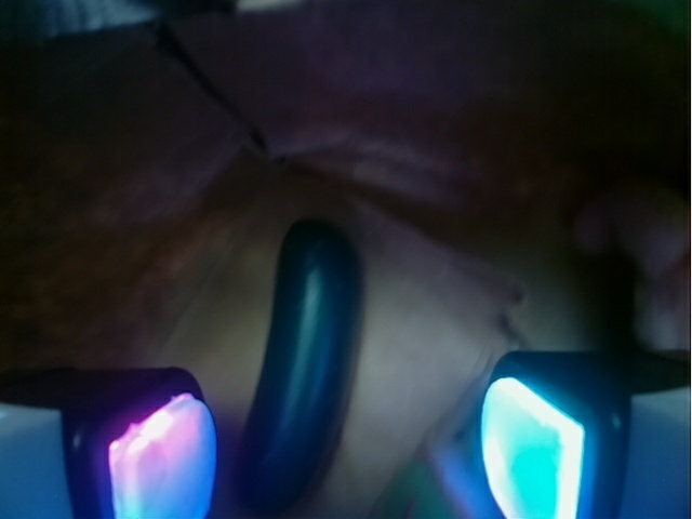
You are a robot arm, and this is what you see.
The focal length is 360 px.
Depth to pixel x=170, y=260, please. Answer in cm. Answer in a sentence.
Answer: The distance between the lens and pixel x=170, y=260 is 11.3 cm.
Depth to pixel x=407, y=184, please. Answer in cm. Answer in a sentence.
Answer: The distance between the lens and pixel x=407, y=184 is 10.8 cm.
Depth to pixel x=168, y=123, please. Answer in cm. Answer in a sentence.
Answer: The distance between the lens and pixel x=168, y=123 is 8.2 cm.
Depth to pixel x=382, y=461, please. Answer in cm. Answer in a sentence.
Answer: The distance between the lens and pixel x=382, y=461 is 9.1 cm.
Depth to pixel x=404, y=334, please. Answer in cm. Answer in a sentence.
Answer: The distance between the lens and pixel x=404, y=334 is 9.8 cm.
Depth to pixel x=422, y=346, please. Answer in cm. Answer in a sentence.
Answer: The distance between the lens and pixel x=422, y=346 is 9.6 cm.
